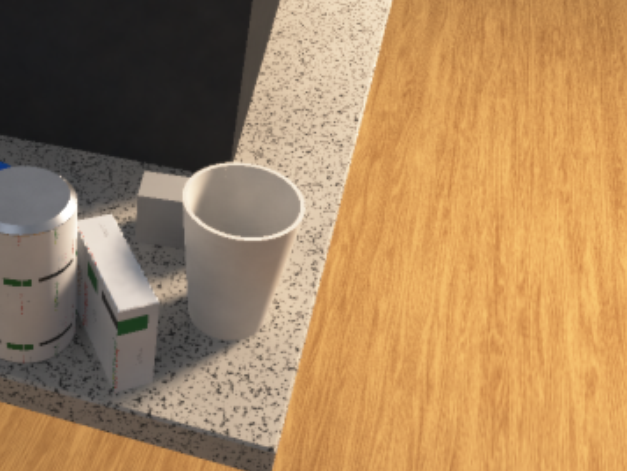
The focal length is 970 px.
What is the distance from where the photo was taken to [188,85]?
0.771 m

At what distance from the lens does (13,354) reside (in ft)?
2.057

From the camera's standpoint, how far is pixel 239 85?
76.7cm

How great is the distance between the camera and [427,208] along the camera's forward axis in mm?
2255

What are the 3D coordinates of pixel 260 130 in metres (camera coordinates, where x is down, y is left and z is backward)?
(-0.095, 0.048, -0.888)

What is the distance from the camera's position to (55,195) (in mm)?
586

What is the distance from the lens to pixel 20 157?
80.3cm

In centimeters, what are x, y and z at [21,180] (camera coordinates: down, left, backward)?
(-3.4, 18.2, -59.2)

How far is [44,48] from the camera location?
0.762 metres

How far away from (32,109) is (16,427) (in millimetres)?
953

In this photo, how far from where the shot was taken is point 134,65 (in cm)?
76.5

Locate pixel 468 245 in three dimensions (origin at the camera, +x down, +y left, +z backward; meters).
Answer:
(0.020, -0.332, -2.178)

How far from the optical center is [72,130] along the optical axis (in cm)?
81.1
